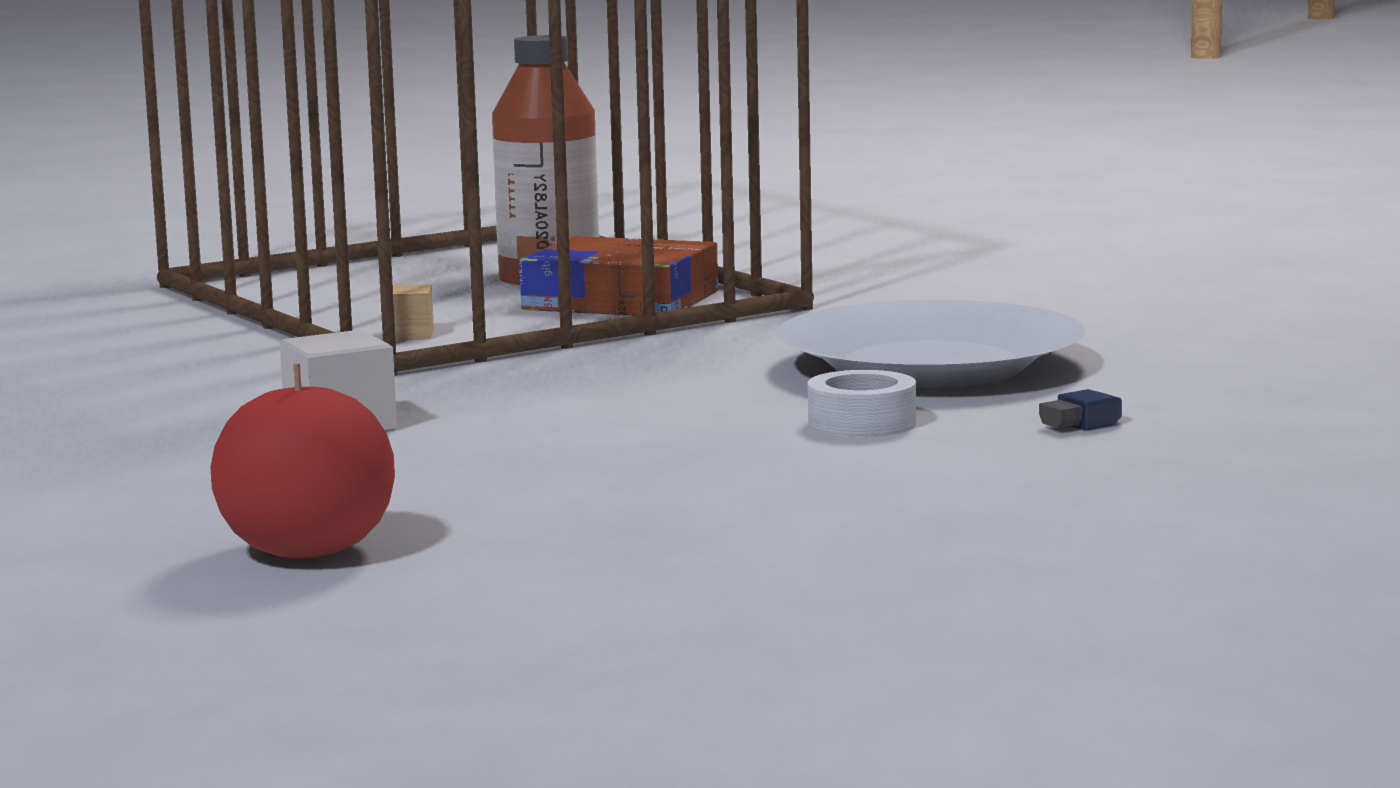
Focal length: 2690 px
the block near 413,312 camera distance (m) = 1.38
closer to camera (the plug near 1082,410 vs the box near 620,275) = plug
the surface at 692,286 depth (m) = 1.44
the bottle near 534,158 depth (from camera) (m) = 1.50
depth excess of the surface at 757,278 over the surface at 369,381 (m) = 0.28
the surface at 828,164 depth (from camera) (m) = 1.93
distance between the surface at 863,233 and the box near 620,275 (m) = 0.27
